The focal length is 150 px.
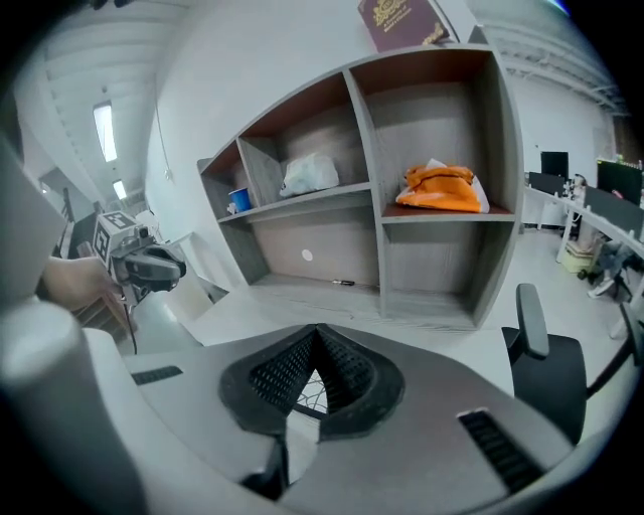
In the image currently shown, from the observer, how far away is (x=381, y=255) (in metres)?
0.30

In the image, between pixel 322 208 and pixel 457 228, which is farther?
pixel 322 208

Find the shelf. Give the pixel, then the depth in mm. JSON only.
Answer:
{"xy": [373, 171], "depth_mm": 230}

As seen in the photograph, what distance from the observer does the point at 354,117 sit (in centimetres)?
28.8

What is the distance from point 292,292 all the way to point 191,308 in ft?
3.02

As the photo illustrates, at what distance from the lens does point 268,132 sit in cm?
35.7

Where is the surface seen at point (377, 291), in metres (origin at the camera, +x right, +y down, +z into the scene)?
(0.197, 0.130, 0.483)

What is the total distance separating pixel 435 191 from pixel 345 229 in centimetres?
26.9

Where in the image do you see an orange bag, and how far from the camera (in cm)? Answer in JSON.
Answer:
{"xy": [440, 189], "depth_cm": 22.5}

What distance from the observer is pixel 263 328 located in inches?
17.82

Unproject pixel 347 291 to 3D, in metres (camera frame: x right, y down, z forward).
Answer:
(0.101, 0.138, 0.525)

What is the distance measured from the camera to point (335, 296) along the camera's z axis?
0.52 m

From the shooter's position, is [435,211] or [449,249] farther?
[449,249]

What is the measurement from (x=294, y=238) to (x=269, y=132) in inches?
14.88

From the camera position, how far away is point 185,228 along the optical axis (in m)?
1.31

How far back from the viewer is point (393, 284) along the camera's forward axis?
462mm

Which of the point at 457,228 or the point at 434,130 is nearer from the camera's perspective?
the point at 434,130

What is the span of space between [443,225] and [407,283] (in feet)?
0.69

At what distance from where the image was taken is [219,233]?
90.8cm
